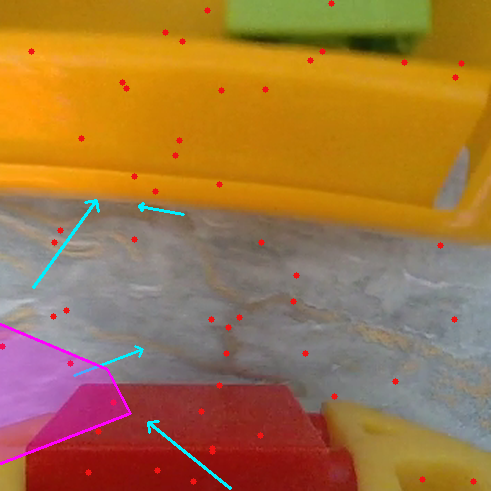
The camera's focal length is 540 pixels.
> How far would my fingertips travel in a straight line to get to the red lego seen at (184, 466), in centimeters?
Distance is 2.8cm.
